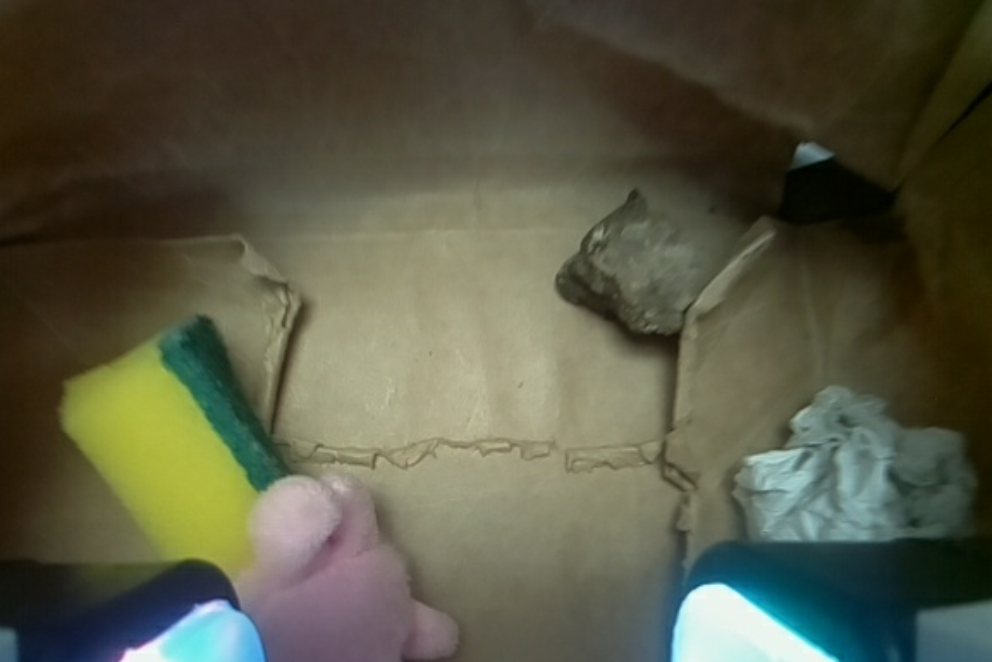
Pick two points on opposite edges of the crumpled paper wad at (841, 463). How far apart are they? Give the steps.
Physical size ~ 5.1 cm
Endpoints: (740, 463), (970, 463)
Apparent size = 970 - 740 = 230 px
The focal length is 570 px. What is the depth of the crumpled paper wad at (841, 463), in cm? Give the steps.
Depth = focal length * physical size / apparent size = 570 * 5.1 / 230 = 12.6 cm
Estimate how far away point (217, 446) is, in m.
0.113
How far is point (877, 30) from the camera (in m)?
0.090
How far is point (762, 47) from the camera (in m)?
0.106
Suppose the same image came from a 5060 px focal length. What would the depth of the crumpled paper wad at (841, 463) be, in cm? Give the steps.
Depth = focal length * physical size / apparent size = 5060 * 5.1 / 230 = 112.2 cm
